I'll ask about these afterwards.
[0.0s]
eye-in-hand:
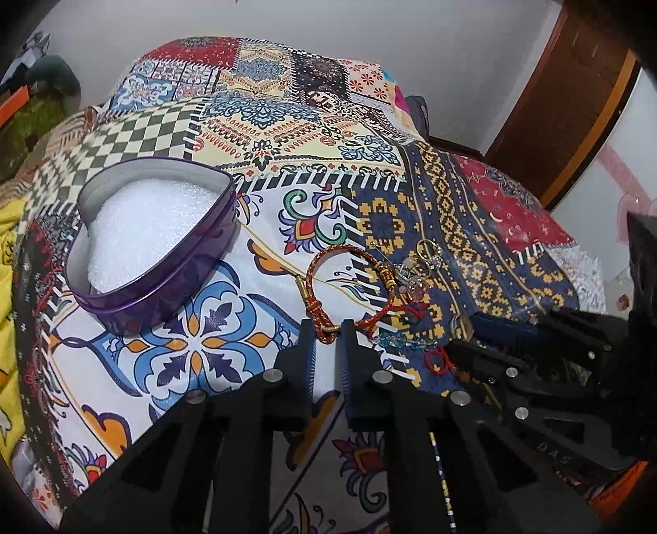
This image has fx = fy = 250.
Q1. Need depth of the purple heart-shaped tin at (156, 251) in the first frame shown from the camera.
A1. 9.6 cm.

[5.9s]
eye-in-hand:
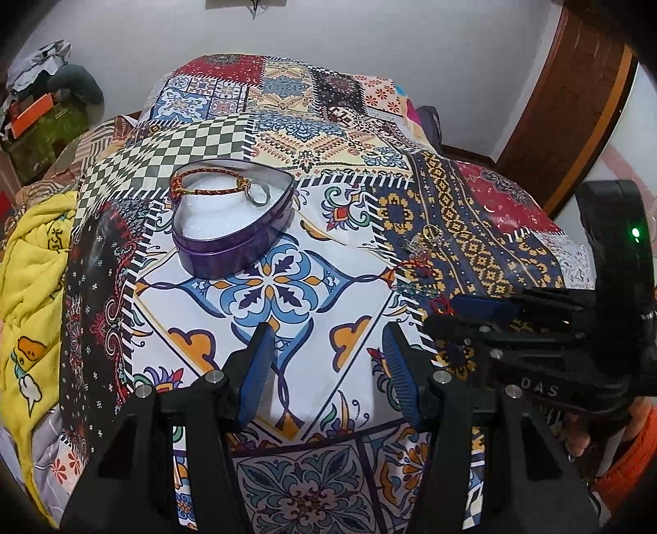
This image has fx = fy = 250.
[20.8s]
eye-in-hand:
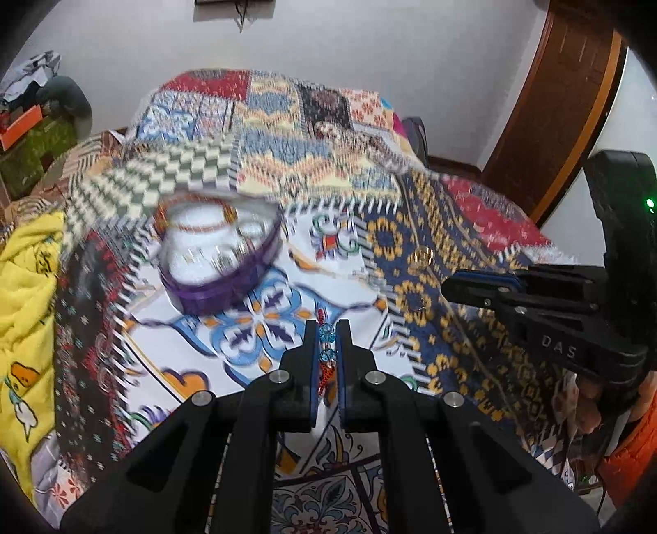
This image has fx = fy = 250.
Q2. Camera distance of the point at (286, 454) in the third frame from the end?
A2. 8.5 cm.

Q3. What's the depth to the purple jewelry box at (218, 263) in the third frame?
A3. 14.8 cm.

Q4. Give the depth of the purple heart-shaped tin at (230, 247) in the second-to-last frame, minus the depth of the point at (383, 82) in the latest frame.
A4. -109.2 cm.

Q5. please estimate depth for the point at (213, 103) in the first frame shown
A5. 18.5 cm.

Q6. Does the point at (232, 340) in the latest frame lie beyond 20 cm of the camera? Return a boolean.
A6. False

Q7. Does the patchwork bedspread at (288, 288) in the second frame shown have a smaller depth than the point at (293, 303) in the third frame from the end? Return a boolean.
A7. False

